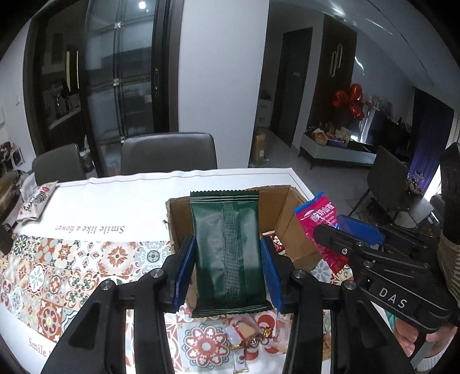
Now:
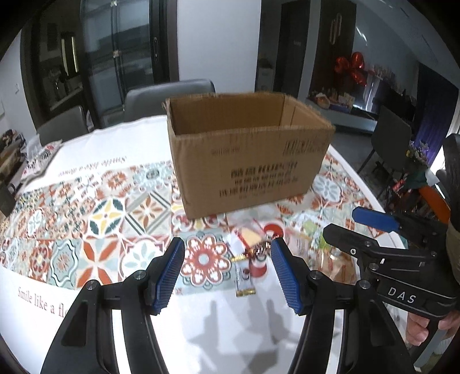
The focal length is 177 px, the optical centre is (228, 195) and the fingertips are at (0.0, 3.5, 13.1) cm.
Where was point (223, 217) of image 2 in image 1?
[222, 311]
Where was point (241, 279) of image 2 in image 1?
[237, 363]
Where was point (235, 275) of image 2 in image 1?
[232, 359]
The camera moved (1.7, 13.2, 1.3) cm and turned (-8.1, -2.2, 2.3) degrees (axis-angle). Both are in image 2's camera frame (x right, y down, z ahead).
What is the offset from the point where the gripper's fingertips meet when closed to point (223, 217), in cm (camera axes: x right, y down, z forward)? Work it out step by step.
Same point in image 1: (222, 311)
Lens distortion: too large to triangulate
Estimated depth ≈ 28.5 cm
Right of the camera = (x - centre x) × depth / focal length = (223 - 228) × 28.5 / 177 = -0.8 cm
Down from the camera = (y - centre y) × depth / focal length = (217 - 195) × 28.5 / 177 = 3.5 cm
From the fingertips = (right, down, depth) - fingertips = (-0.8, 3.5, 28.5) - (0.0, 3.5, 13.1) = (-0.8, 0.0, 15.4) cm
If I closed now, would that point be between the fingertips? no
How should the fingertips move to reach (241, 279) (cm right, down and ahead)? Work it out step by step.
Same point in image 1: (237, 363)
Lens distortion: too large to triangulate
Estimated depth ≈ 21.1 cm
Right of the camera ≈ 1.7 cm
Down from the camera ≈ 10.8 cm
From the fingertips = (right, down, depth) - fingertips = (1.7, 10.8, 21.1) - (0.0, 3.5, 13.1) = (1.7, 7.3, 8.0) cm
If I closed now, would that point be between the fingertips? no
